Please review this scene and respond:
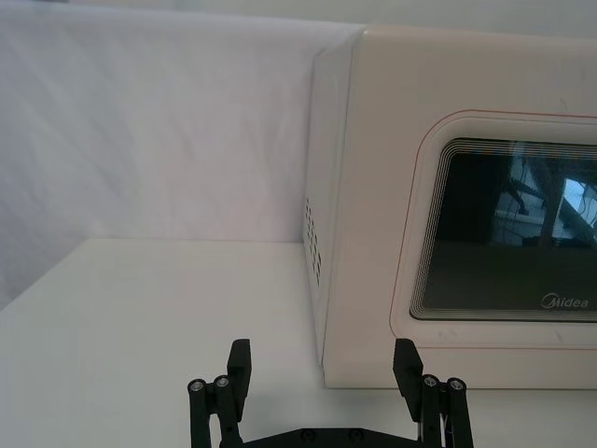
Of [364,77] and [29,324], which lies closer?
[364,77]

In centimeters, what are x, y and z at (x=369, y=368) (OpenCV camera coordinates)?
(4.9, 10.3, 26.4)

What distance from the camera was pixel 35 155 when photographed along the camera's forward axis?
47.1 centimetres

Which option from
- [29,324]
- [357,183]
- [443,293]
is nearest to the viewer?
[357,183]

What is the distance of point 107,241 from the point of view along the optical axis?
512 millimetres

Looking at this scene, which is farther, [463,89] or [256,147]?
[256,147]

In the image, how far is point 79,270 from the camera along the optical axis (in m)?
0.432

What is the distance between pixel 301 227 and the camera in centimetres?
53.4

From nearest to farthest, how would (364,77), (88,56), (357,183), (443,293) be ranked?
(364,77), (357,183), (443,293), (88,56)

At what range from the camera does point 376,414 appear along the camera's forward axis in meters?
0.260

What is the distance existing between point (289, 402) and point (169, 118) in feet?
1.199

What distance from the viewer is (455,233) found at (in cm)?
23.0

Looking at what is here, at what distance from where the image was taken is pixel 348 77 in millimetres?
196

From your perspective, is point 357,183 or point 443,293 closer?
point 357,183

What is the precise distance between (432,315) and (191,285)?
26.9cm

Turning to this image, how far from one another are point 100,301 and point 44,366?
94 millimetres

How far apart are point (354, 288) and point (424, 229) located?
0.187 ft

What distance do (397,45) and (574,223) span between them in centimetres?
16.2

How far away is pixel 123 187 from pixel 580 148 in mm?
491

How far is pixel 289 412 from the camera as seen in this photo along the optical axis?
0.260m

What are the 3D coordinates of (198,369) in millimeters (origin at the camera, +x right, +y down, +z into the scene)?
(-83, 116, 295)

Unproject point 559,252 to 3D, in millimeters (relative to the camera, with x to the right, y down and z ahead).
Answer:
(169, 19, 241)

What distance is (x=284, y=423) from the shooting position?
0.823 ft
